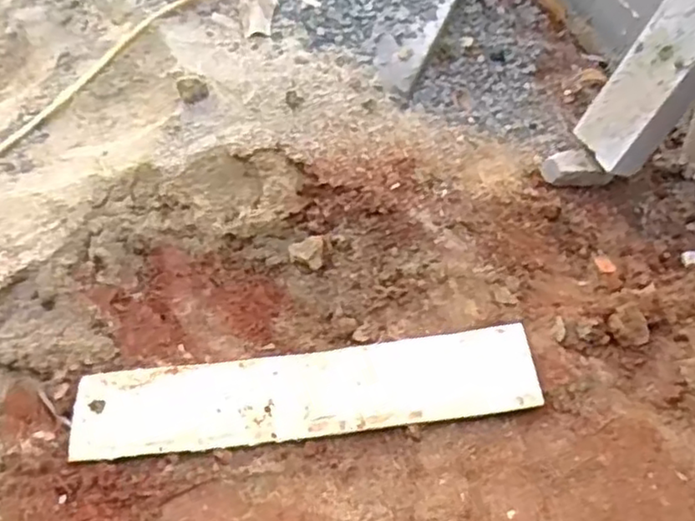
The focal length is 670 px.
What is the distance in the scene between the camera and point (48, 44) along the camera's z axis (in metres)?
2.007

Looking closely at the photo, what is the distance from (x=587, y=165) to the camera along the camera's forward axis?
1.846 m

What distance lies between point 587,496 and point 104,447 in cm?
98.5

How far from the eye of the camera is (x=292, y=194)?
5.530ft

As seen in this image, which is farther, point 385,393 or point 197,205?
point 197,205

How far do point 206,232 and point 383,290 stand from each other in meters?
0.475

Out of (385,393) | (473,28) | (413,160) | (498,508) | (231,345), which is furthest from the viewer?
(473,28)

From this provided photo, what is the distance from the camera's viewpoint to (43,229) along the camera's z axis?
5.260 ft

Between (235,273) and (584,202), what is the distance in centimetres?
98.4

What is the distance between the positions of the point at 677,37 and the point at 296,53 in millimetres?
987

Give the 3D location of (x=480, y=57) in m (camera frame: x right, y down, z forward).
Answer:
(0.416, -0.635, 2.101)

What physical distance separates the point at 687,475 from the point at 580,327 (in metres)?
0.353

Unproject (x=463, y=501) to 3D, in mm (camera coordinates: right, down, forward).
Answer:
(224, 466, 1301)

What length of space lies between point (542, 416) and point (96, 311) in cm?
104.4

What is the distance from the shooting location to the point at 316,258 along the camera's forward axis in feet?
5.373

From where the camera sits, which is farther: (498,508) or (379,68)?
(379,68)

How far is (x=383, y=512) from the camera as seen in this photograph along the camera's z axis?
1.336 metres

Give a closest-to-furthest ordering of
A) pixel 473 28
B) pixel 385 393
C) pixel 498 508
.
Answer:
1. pixel 498 508
2. pixel 385 393
3. pixel 473 28

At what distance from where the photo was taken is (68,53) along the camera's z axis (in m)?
1.969

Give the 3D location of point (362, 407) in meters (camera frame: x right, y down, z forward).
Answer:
(0.033, 0.311, 1.423)

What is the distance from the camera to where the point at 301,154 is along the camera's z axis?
1.740 m

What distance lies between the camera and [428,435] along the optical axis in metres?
1.389

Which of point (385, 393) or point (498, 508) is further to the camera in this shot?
point (385, 393)
